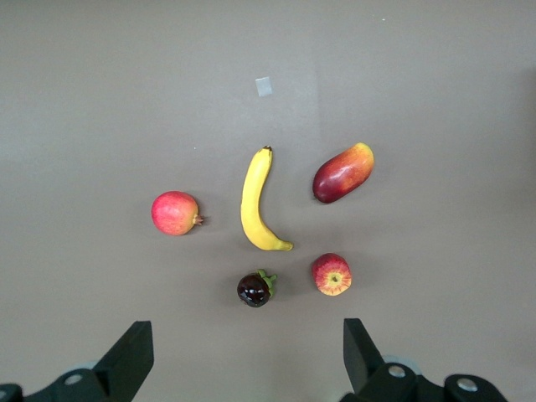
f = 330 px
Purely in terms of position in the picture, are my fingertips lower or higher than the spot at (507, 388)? Higher
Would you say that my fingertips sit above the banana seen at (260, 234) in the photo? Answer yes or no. No
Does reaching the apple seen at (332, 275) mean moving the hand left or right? right
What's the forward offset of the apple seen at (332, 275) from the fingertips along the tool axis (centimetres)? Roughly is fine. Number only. 37
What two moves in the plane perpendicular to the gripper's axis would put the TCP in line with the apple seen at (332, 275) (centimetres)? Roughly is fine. right by 11 / down by 9
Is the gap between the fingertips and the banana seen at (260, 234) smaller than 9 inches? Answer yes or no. No
